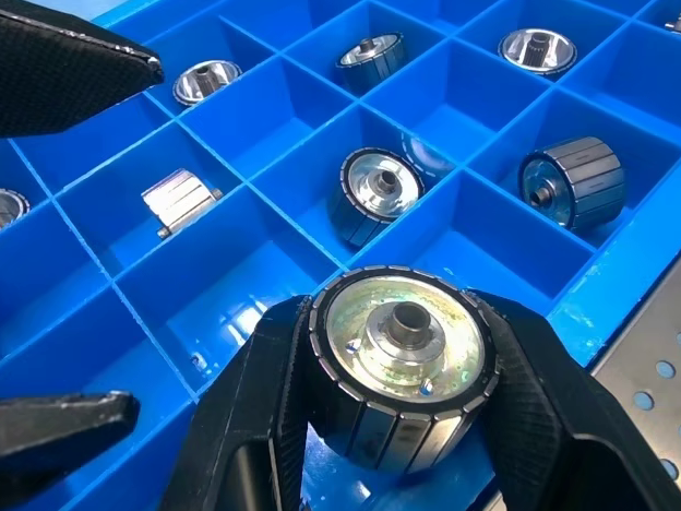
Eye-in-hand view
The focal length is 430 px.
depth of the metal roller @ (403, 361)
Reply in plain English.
In this image, the depth of the metal roller @ (403, 361) is roughly 7.3 cm.
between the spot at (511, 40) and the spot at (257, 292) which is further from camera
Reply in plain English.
Ranking the spot at (511, 40) and the spot at (257, 292) by depth, the farther comes out as the spot at (511, 40).
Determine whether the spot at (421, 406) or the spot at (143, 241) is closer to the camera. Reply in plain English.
Out of the spot at (421, 406) and the spot at (143, 241), closest to the camera is the spot at (421, 406).
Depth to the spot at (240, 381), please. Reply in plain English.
From the lens, the spot at (240, 381) is about 6.5 cm away.
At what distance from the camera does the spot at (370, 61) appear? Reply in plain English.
The camera depth at the spot at (370, 61) is 19.6 cm.
